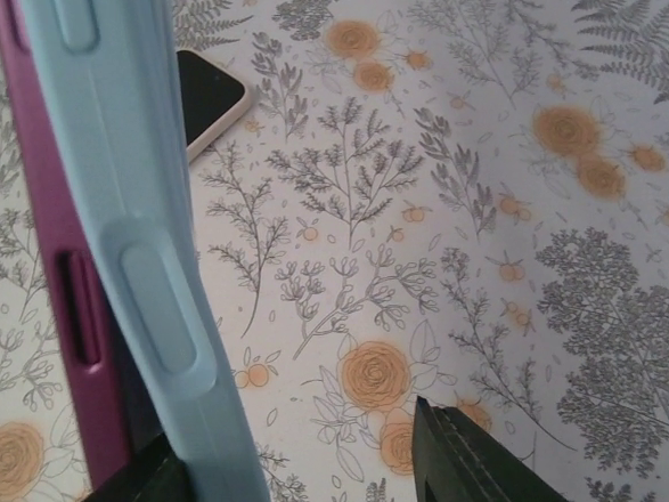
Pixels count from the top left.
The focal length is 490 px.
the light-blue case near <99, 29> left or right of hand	Left.
